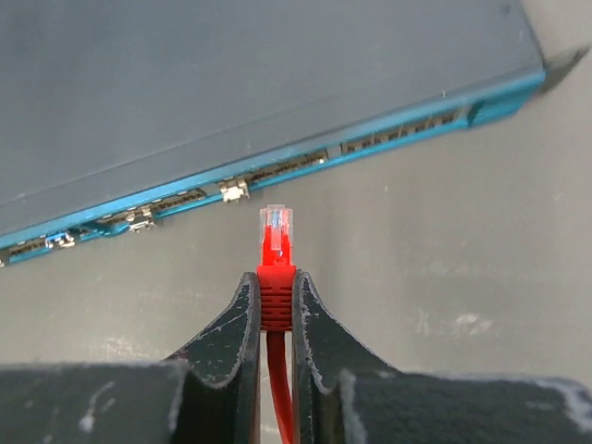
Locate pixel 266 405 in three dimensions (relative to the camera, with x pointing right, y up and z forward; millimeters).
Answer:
(-5, -28, 65)

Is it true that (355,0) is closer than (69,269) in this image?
Yes

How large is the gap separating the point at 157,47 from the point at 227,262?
0.381 ft

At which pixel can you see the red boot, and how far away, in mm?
[275, 285], 128 mm

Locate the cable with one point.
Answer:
(282,416)

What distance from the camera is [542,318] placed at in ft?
0.662

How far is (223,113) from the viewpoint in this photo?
7.89 inches

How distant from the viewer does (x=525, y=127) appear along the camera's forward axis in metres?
0.219

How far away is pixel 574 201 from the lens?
0.685 feet

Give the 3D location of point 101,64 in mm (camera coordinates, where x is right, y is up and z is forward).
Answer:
(-100, 81, 216)

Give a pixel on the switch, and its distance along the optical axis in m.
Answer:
[216,57], 0.206 m

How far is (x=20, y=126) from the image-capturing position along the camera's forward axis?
218 mm

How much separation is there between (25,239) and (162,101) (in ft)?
0.318

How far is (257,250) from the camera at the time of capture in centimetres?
23.0

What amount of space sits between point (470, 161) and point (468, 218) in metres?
0.030

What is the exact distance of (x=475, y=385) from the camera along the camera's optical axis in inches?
1.32

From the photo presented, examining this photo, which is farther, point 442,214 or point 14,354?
point 14,354

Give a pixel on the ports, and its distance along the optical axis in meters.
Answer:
(270, 171), 0.215 meters

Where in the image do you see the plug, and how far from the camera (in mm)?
(275,231), 144 mm

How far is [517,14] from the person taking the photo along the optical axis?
0.611 ft

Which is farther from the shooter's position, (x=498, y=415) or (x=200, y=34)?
(x=200, y=34)

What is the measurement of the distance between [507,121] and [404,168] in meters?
0.058
